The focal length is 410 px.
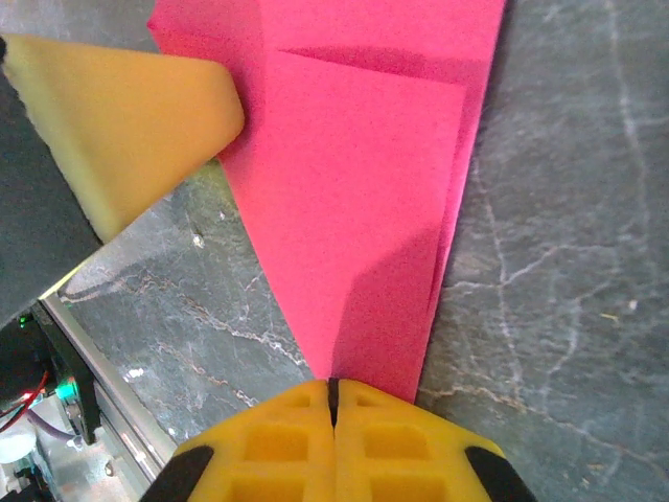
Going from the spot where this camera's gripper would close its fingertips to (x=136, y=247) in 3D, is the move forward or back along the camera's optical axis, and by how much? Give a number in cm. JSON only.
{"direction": "forward", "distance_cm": 6.9}

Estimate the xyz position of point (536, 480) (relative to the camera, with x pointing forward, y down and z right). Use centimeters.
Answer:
(6.6, 3.8, 3.2)

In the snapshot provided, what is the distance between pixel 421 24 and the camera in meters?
0.058

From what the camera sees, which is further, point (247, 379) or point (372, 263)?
point (247, 379)

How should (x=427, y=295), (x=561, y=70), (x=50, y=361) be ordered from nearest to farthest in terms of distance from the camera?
(x=561, y=70) → (x=427, y=295) → (x=50, y=361)

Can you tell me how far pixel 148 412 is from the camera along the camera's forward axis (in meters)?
0.213

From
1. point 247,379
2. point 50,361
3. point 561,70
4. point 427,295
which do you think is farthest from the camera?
point 50,361

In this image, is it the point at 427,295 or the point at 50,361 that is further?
the point at 50,361

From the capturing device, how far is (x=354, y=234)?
0.077 meters

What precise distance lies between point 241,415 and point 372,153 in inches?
2.05

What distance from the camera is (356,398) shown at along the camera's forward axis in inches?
3.19

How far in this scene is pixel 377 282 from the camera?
0.251ft

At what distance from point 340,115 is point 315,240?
0.085 feet

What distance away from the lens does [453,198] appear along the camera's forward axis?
62 millimetres

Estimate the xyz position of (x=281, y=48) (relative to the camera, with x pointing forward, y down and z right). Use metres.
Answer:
(0.078, -0.038, -0.011)

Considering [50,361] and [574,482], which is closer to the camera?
[574,482]

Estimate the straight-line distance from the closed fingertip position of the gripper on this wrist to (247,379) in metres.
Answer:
0.043

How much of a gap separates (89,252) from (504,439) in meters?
0.080

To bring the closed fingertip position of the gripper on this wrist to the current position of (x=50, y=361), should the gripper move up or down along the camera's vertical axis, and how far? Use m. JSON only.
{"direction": "down", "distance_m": 0.057}

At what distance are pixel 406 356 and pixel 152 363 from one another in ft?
0.489

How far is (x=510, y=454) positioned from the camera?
0.068 metres

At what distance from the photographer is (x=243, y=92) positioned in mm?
90

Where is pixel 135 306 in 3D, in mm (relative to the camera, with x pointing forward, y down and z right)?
(181, 26, -91)

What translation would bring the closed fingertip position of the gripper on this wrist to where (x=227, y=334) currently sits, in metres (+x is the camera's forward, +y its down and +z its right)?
(0.033, -0.008, -0.035)

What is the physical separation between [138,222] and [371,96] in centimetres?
12.1

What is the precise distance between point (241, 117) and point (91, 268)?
0.174 metres

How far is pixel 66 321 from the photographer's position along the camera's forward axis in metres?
0.297
